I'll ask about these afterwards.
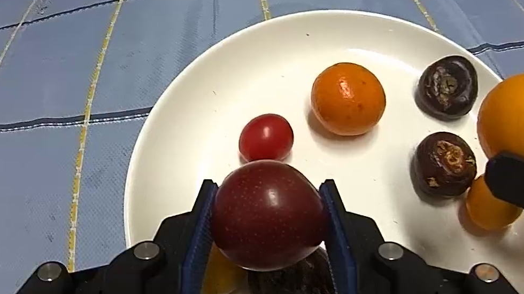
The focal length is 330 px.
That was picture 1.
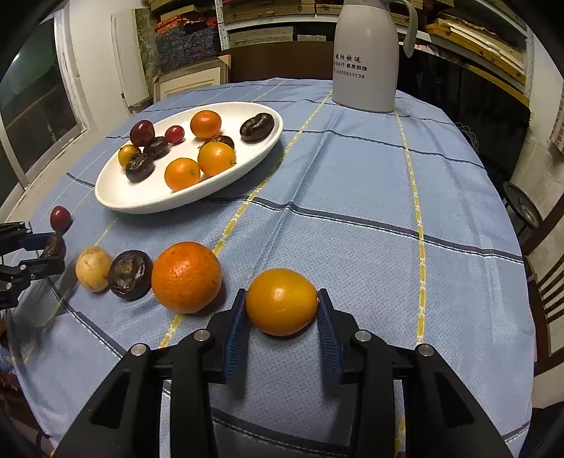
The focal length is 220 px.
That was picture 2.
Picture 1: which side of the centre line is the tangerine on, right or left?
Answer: Right.
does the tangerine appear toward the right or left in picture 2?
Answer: Left.
